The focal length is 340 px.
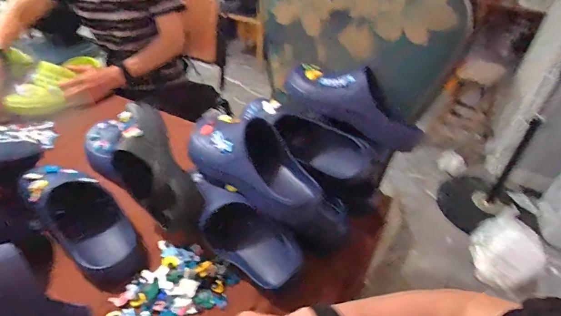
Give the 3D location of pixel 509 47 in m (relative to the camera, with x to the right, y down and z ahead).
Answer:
(0.712, -0.344, 1.048)

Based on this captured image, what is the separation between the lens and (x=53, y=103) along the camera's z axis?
89.9 cm

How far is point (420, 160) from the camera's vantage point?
166.2cm

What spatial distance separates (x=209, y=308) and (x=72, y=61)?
898mm

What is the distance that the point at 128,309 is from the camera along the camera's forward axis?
0.50m

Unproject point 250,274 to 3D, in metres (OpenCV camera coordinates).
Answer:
(-0.047, 0.184, 0.533)

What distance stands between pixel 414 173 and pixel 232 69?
1.48 m

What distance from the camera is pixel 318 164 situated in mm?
661

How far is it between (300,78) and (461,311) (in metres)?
0.47

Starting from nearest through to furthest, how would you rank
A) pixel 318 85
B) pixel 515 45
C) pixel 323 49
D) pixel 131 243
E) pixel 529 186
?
pixel 131 243 < pixel 318 85 < pixel 323 49 < pixel 515 45 < pixel 529 186

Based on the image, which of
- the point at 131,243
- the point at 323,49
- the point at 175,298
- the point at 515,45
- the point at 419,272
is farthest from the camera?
the point at 419,272

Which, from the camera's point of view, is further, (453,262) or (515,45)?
(453,262)

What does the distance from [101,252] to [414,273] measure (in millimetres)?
1167

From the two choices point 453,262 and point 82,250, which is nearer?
point 82,250

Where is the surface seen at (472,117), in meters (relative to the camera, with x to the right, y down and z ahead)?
(0.984, -0.206, 1.728)

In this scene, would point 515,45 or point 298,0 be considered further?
point 515,45

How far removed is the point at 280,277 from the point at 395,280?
90.7 centimetres

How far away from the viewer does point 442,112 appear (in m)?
1.70

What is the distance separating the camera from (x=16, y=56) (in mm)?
1084

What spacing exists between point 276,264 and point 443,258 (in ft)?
3.59

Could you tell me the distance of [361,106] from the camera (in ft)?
1.99

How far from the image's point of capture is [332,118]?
63.3cm

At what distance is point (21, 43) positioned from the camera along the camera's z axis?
166.5 centimetres
